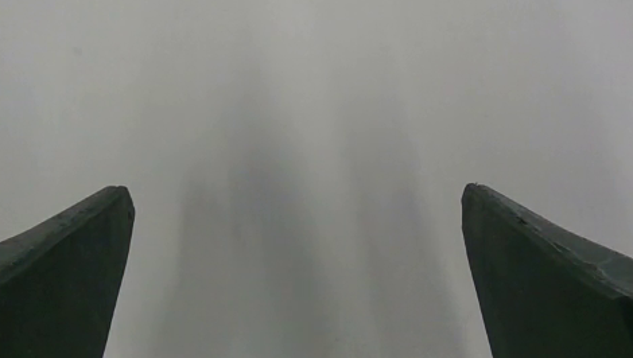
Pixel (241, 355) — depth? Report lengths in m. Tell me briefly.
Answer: From the viewpoint of this photo, pixel (241, 355) is 0.180 metres away.
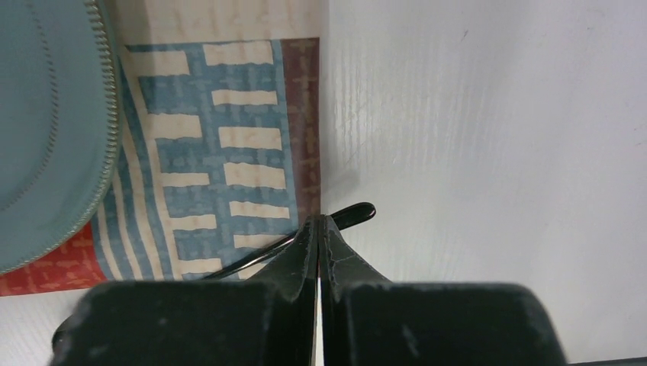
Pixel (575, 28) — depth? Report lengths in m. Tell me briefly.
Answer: From the viewpoint of this photo, pixel (575, 28) is 0.156 metres away.
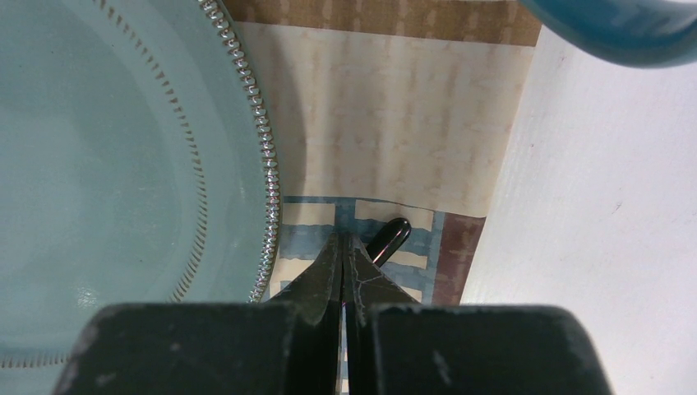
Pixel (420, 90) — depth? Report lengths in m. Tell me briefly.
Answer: From the viewpoint of this photo, pixel (420, 90) is 0.125 metres away.
